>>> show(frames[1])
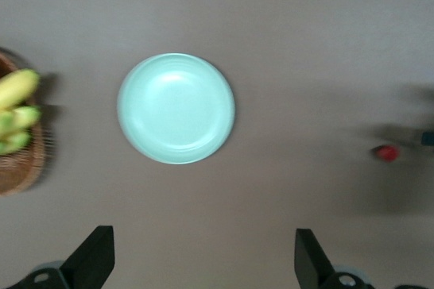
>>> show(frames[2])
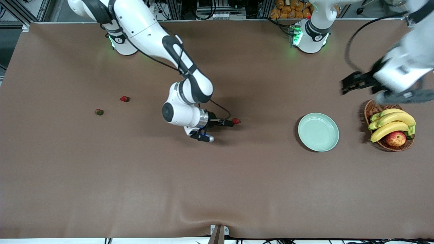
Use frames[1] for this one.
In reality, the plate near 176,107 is 21.3 cm wide.
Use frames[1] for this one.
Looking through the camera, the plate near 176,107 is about 55.9 cm away.
